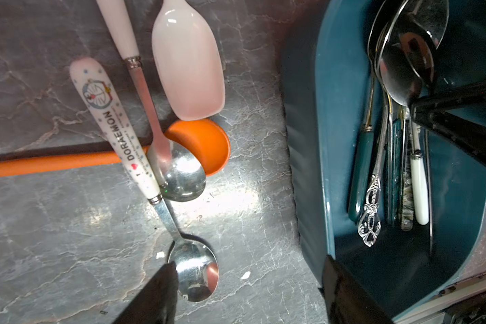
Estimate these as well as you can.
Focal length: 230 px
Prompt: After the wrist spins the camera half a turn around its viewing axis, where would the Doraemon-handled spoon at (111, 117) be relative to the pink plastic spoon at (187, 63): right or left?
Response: right

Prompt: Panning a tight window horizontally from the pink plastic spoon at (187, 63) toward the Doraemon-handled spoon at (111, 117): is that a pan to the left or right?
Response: left

